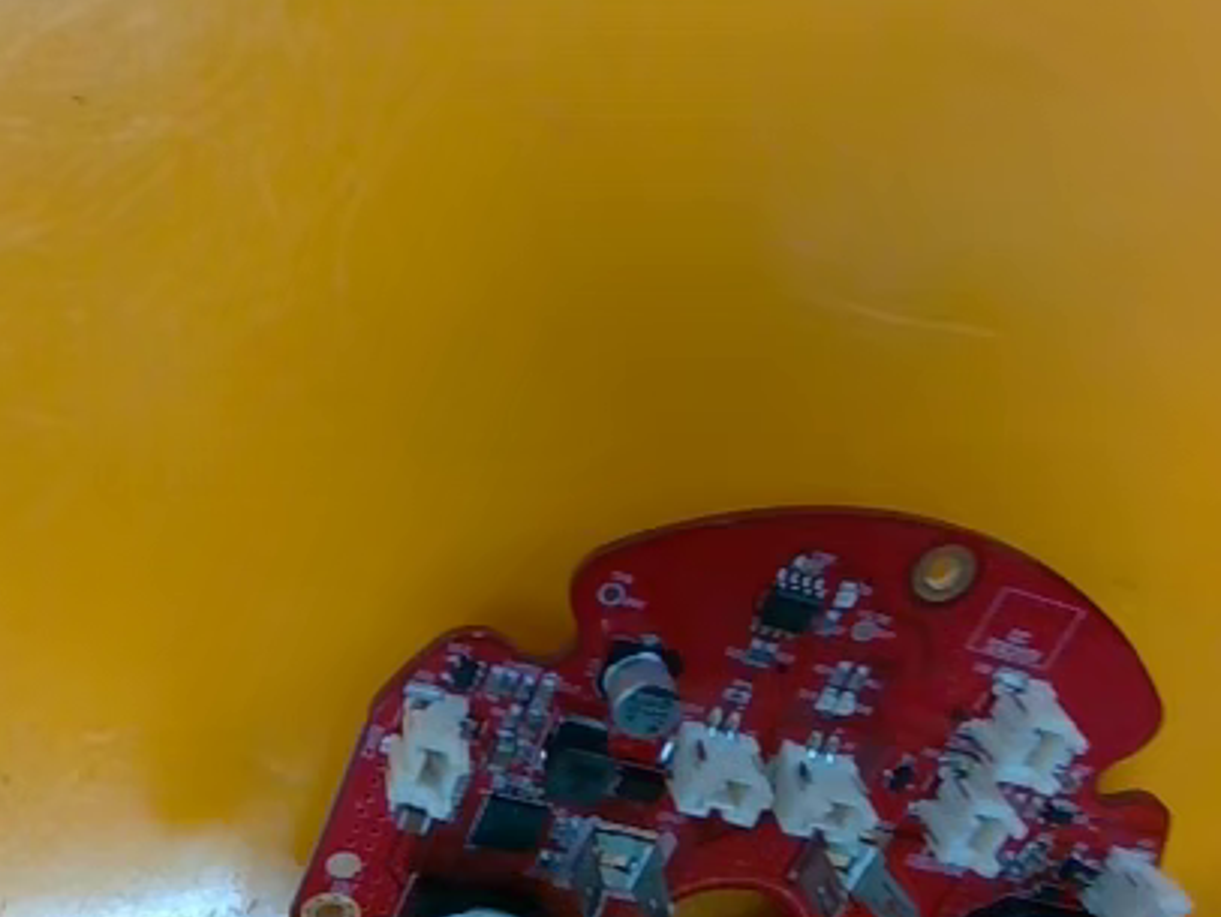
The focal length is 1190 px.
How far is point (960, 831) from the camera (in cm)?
11.4
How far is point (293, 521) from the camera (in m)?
0.114
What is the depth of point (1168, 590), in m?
0.133
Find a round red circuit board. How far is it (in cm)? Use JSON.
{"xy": [753, 831], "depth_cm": 11.9}
